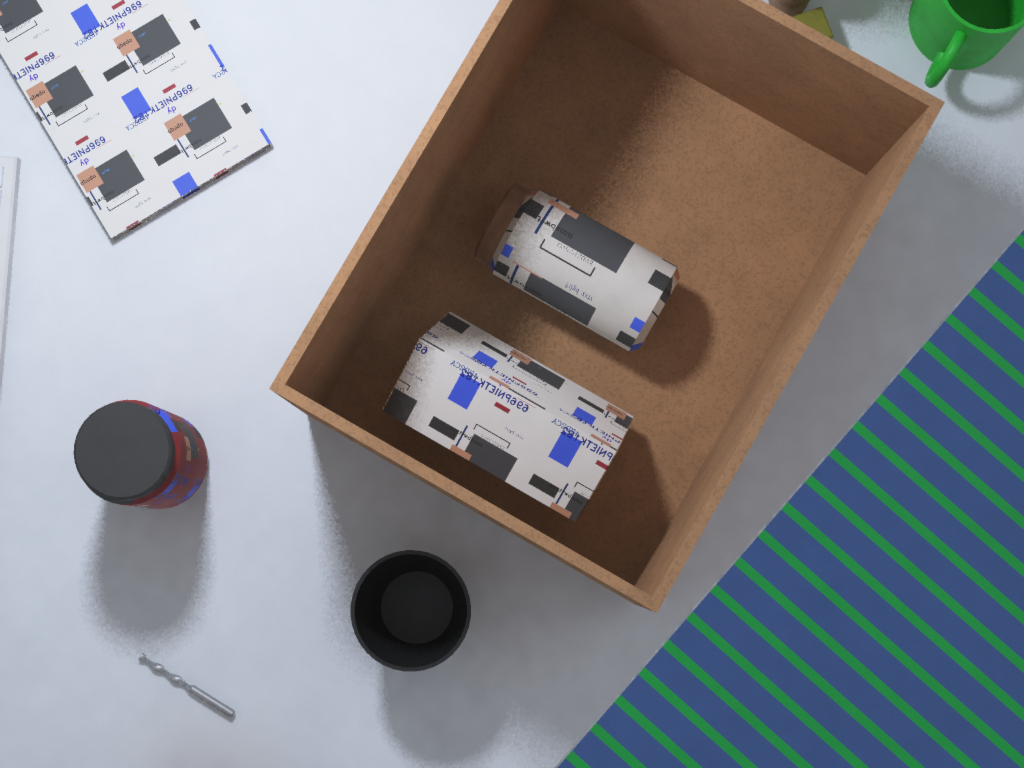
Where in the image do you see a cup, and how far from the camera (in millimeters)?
[410, 610], 1377 millimeters

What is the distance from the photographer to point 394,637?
1.371 m

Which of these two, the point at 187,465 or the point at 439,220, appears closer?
the point at 187,465

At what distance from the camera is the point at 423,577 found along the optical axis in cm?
137.9

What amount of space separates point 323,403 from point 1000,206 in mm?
567

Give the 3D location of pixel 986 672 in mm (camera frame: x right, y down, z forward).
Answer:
(571, 347, 2106)

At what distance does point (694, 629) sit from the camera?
6.928 feet

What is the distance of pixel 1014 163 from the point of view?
141.6 centimetres

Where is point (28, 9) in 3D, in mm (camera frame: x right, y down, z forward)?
(-392, -303, 1417)

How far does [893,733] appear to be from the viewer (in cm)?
209.9

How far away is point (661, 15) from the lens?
1318 millimetres

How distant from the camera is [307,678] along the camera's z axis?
54.16 inches

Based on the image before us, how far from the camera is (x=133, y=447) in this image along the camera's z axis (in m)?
1.255

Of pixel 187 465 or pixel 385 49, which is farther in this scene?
pixel 385 49

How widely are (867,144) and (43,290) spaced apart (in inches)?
26.03

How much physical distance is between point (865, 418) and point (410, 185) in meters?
1.061

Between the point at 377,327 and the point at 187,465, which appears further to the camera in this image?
the point at 377,327

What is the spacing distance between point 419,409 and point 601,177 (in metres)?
0.259
